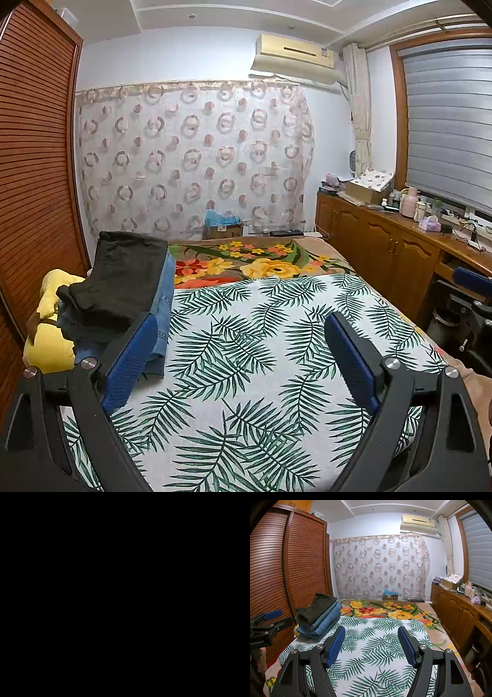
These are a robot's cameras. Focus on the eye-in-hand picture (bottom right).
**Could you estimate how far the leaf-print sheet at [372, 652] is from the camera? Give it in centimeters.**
32.3cm

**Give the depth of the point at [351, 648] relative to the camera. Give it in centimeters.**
34.6cm

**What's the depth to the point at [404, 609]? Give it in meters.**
1.237m

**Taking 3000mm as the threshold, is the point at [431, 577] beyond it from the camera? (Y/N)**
N

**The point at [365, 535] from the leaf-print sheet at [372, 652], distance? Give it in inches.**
87.6in

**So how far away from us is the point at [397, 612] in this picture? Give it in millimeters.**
1179mm

